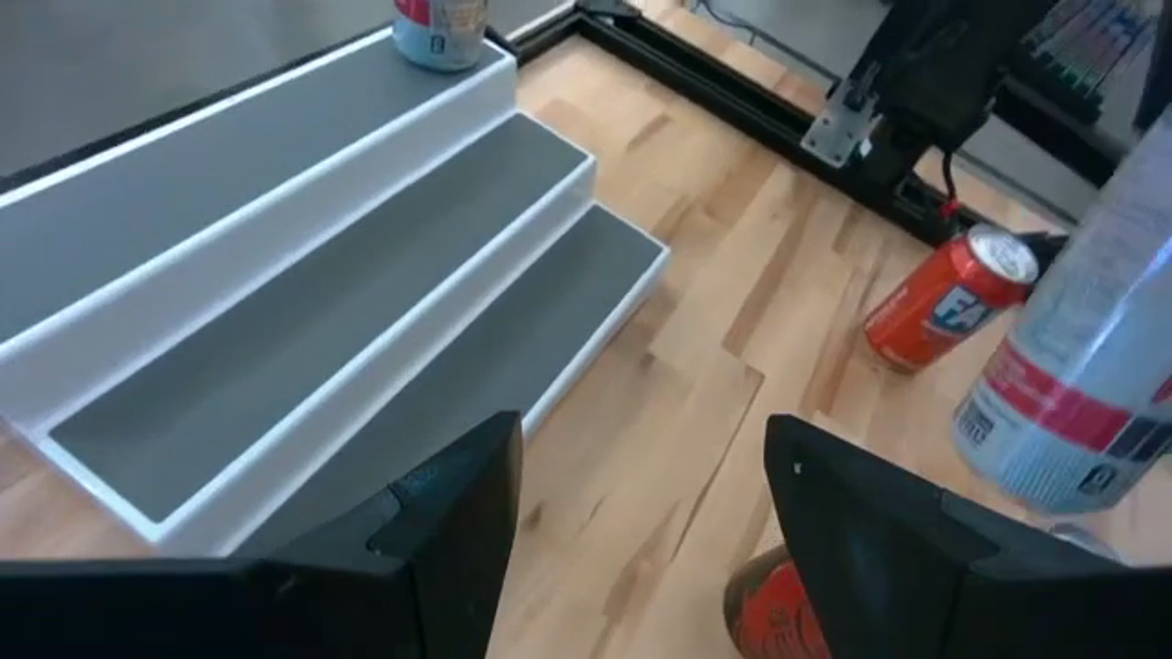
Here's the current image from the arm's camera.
the red can at x=975, y=277 measured width: 6.5 cm.
the red can at x=975, y=277 depth estimate: 41.4 cm.
the blue can at x=442, y=39 / the red can at x=975, y=277 distance: 39.1 cm.
